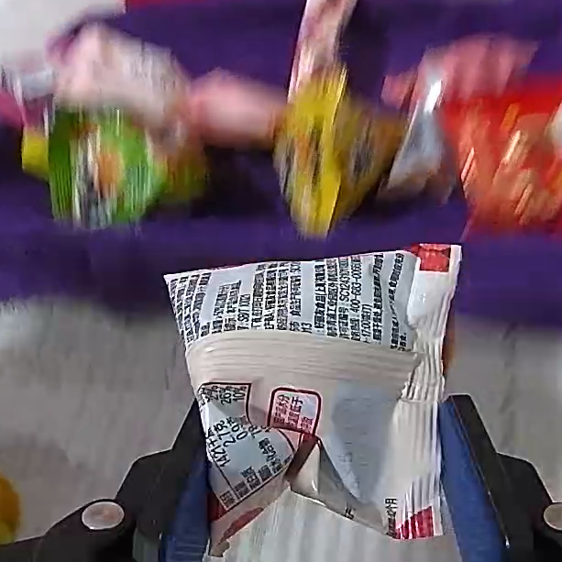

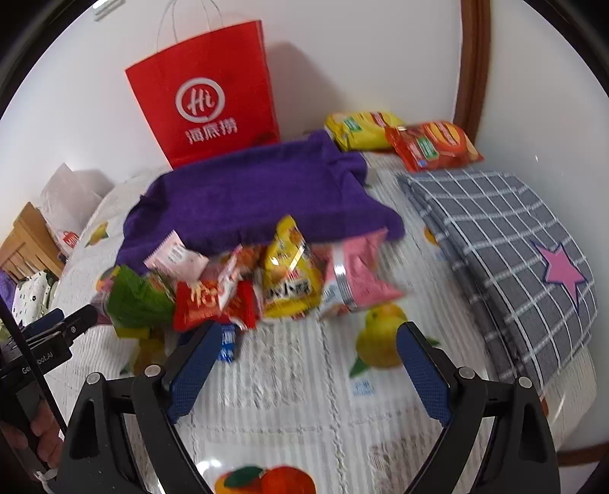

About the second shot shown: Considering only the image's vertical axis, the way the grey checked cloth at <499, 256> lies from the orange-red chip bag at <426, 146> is down.
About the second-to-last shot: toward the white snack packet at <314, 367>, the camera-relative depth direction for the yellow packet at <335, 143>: closer
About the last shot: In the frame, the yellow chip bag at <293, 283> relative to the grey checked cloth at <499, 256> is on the left.
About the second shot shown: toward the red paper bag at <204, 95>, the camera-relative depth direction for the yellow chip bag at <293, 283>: farther
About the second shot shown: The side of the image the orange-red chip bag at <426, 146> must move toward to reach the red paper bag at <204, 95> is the left.
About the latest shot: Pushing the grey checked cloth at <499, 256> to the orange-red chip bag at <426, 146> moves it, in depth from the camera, farther
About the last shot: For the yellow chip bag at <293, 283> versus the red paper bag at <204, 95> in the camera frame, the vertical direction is down.
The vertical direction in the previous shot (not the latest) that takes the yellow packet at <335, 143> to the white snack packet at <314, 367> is down.
